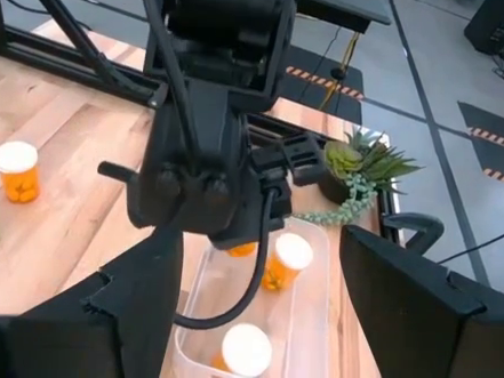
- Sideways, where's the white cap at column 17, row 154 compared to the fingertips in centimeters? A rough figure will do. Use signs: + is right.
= -26
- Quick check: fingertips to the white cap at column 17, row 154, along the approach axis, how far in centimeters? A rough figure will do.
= 31
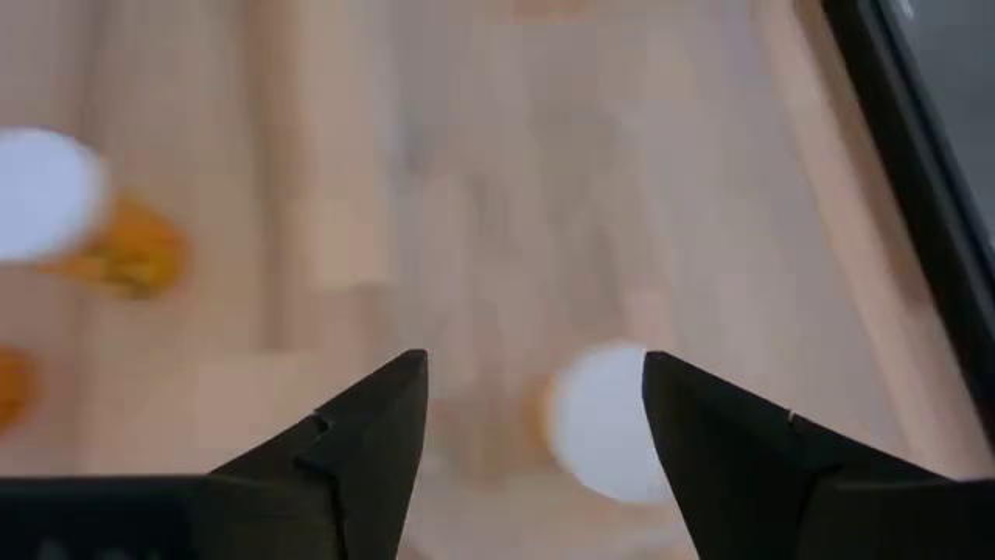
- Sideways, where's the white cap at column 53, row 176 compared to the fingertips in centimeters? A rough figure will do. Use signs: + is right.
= -15
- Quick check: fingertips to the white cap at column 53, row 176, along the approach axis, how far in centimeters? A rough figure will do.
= 7
